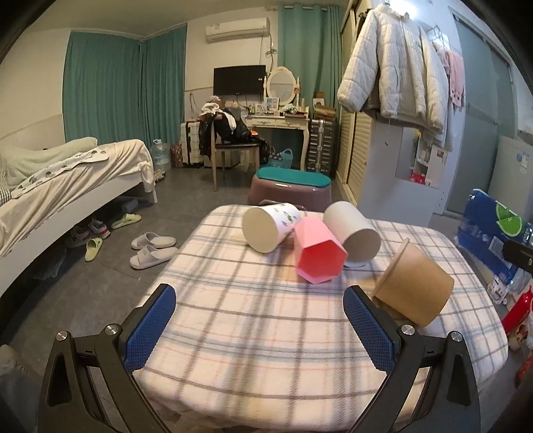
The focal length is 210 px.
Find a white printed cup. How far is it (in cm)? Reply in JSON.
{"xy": [267, 228], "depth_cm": 29.5}
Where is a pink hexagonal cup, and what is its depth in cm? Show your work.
Pixel: (318, 254)
Endpoints: (295, 265), (333, 236)
Size in the image = sqrt((333 - 295)**2 + (265 - 236)**2) = 48 px
Real size ~ 5.9 cm
Distance = focal length * real size / size in the image = 210 * 5.9 / 48 = 25.8 cm
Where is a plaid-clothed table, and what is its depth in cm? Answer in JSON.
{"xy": [233, 336], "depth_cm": 19.2}
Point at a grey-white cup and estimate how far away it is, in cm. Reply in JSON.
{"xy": [352, 233], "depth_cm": 25.7}
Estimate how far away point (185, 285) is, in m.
0.251
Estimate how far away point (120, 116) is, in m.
2.349
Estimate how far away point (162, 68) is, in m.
2.322
